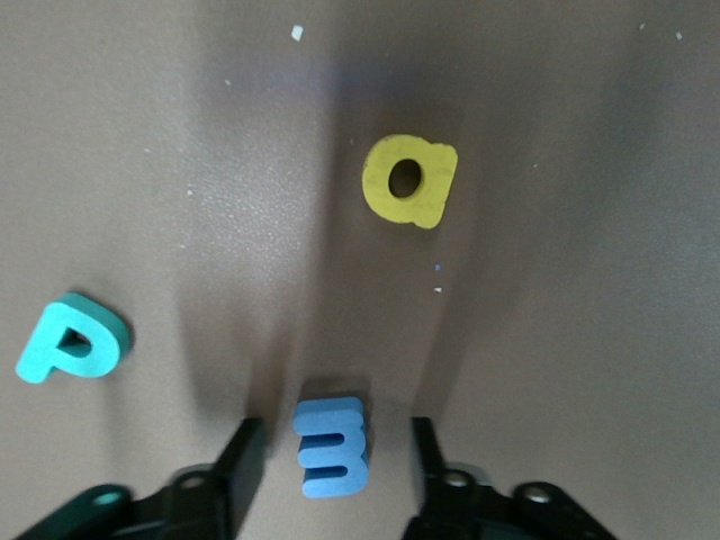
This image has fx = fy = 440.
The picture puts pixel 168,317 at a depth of 0.140 m.
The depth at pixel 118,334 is 0.136 m.
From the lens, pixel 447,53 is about 0.120 m away.
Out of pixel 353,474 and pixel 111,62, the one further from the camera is pixel 353,474.
